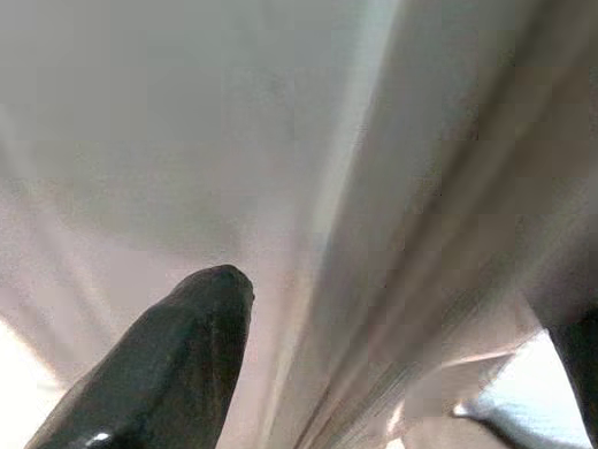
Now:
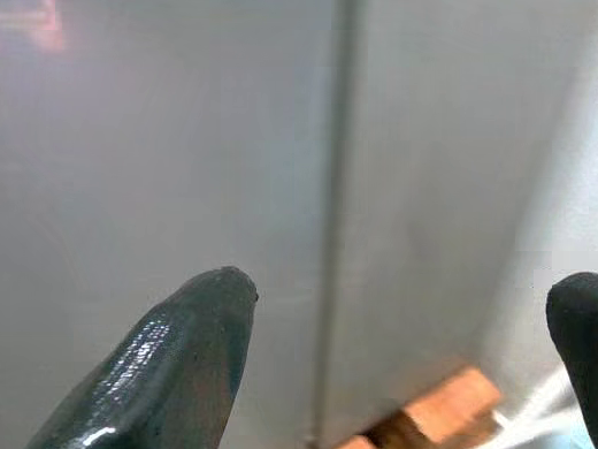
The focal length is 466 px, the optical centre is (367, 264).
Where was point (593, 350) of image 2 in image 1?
on the gripper
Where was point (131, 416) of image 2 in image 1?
on the gripper
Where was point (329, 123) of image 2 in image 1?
out of view
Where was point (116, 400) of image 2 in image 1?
on the gripper
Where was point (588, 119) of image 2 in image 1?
out of view
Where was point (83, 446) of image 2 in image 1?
on the gripper
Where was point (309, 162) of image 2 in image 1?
out of view
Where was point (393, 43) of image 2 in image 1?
out of view
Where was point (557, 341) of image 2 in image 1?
on the gripper
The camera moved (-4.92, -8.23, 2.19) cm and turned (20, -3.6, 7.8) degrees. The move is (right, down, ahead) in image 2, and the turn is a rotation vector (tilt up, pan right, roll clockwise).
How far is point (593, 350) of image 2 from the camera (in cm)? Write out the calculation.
Match in image 1: it moves with the camera, so can't triangulate
Depth ≈ 8.4 cm
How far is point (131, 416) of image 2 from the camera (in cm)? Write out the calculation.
Match in image 1: it moves with the camera, so can't triangulate
Depth ≈ 5.8 cm
